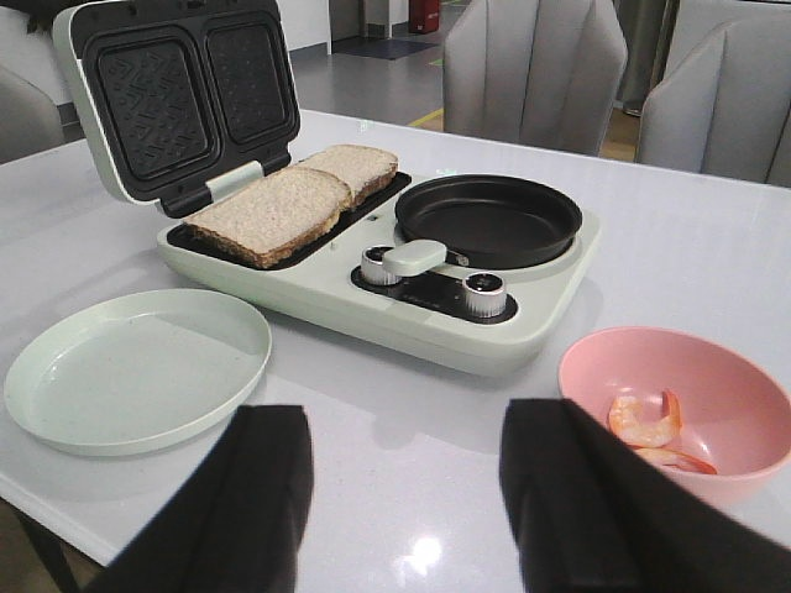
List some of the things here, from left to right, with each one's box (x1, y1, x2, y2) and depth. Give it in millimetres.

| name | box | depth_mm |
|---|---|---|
| gray chair | [0, 67, 64, 163] | 1158 |
| light green plate | [5, 289, 272, 456] | 465 |
| white sandwich maker | [53, 0, 601, 376] | 574 |
| bread slice | [184, 167, 351, 268] | 531 |
| bread slice | [297, 145, 398, 209] | 635 |
| black frying pan | [396, 174, 582, 269] | 573 |
| gray chair | [444, 0, 627, 156] | 1740 |
| pink bowl | [559, 327, 791, 508] | 384 |
| shrimp | [608, 389, 682, 447] | 399 |
| gray chair | [635, 12, 791, 187] | 1187 |
| shrimp | [635, 447, 718, 474] | 376 |

